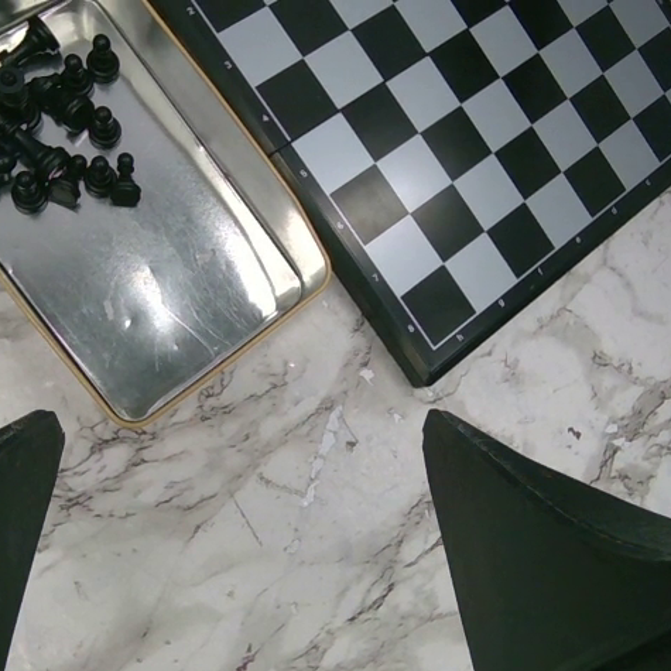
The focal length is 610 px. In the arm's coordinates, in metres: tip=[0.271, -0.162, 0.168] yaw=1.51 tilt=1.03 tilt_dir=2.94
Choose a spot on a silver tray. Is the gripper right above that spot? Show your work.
Silver tray: pixel (150, 286)
Going straight down, the gripper lands at: (179, 427)
Error right in the picture ≈ -0.016 m
Error up in the picture ≈ 0.068 m
Picture right, in the arm's axes = (cos(yaw), sin(yaw)) = (cos(1.51), sin(1.51)) = (0.061, 0.998)
Picture up, in the arm's axes = (-sin(yaw), cos(yaw)) = (-0.998, 0.061)
Move = error right × picture right + error up × picture up = -0.016 × (0.061, 0.998) + 0.068 × (-0.998, 0.061) = (-0.069, -0.012) m
Target = tip + move = (0.271, -0.162) + (-0.069, -0.012) = (0.202, -0.174) m
Length of the move = √((-0.069)² + (-0.012)²) = 0.070 m
Lined up (within 0.02 m)? 0.070 ≥ 0.02, so no
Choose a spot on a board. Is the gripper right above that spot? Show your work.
Board: pixel (473, 127)
Going straight down, the gripper lands at: (179, 427)
Error right in the picture ≈ 0.155 m
Error up in the picture ≈ 0.161 m
Picture right, in the arm's axes = (cos(yaw), sin(yaw)) = (cos(1.51), sin(1.51)) = (0.061, 0.998)
Picture up, in the arm's axes = (-sin(yaw), cos(yaw)) = (-0.998, 0.061)
Move = error right × picture right + error up × picture up = 0.155 × (0.061, 0.998) + 0.161 × (-0.998, 0.061) = (-0.151, 0.165) m
Target = tip + move = (0.271, -0.162) + (-0.151, 0.165) = (0.120, 0.003) m
Length of the move = √((-0.151)² + 0.165²) = 0.224 m
Lined up (within 0.02 m)? 0.224 ≥ 0.02, so no
